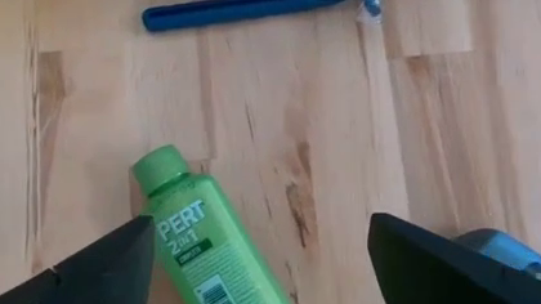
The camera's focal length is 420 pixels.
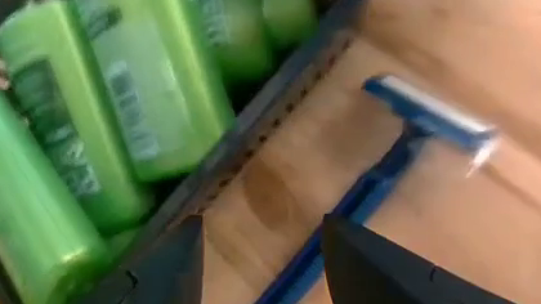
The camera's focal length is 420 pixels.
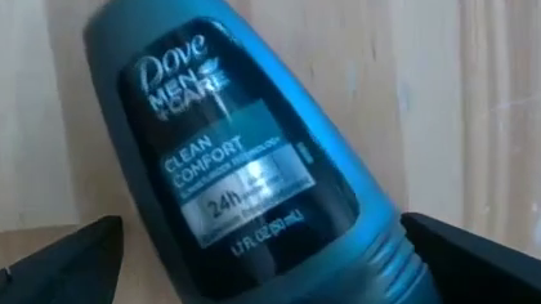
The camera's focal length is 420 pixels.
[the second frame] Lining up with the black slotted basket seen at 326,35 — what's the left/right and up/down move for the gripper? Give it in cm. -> right: 1.2 centimetres and up: 4.8 centimetres
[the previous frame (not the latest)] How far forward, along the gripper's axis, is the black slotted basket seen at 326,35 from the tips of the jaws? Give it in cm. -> 0.8 centimetres
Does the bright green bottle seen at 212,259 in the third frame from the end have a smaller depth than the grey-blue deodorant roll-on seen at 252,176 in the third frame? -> no
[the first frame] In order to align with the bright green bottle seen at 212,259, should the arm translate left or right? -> left
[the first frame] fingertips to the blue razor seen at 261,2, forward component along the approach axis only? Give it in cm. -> 12.2 centimetres
